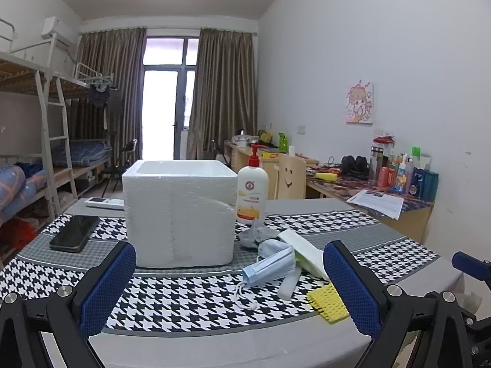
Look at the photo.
Prompt: If you push the black phone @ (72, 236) toward the centre of the photo, on which side of it are you, right or left?
Response: Left

Prompt: If the arm reached for the image centre instead of the white remote, which way would it be off from the white remote, left or right?
Response: Right

Prompt: With view-space z negative in front of the camera, would the black phone or the white remote have a z of smaller magnitude? Answer the white remote or the black phone.
Response: The black phone

Prompt: For the slowest grab of the black phone, should the gripper parked at the left or right edge of the picture be used?
Response: Right

Prompt: Suppose a lens blur is added that grows stronger with distance from the camera. Which of the white remote or the black phone would be more blurred?
Response: The white remote

